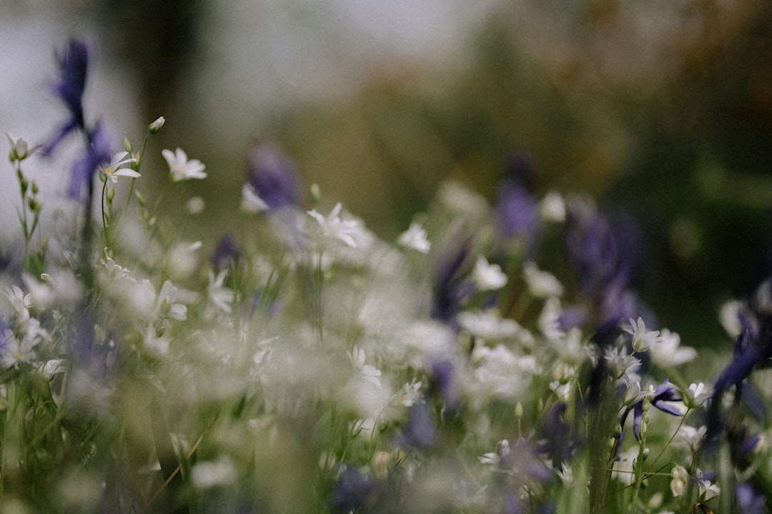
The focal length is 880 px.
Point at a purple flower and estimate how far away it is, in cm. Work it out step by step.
Pixel: (71, 86)
Opposite edges: (49, 152), (76, 39)
Span in pixels = sqrt((76 - 49)**2 + (152 - 39)**2) = 116 px
Real span ~ 4.2 cm
Depth = focal length * real span / span in pixels = 880 * 4.2 / 116 = 31.9 cm
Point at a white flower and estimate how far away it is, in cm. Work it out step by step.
Pixel: (670, 350)
Opposite edges: (650, 345), (696, 357)
Span in pixels = sqrt((696 - 650)**2 + (357 - 345)**2) = 48 px
Real span ~ 2.0 cm
Depth = focal length * real span / span in pixels = 880 * 2.0 / 48 = 36.7 cm
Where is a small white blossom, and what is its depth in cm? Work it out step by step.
Pixel: (337, 225)
Opposite edges: (309, 210), (356, 241)
Span in pixels = sqrt((356 - 309)**2 + (241 - 210)**2) = 56 px
Real span ~ 2.3 cm
Depth = focal length * real span / span in pixels = 880 * 2.3 / 56 = 36.1 cm
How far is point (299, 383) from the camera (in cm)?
31.6
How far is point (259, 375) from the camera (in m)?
0.345
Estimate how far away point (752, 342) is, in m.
0.305
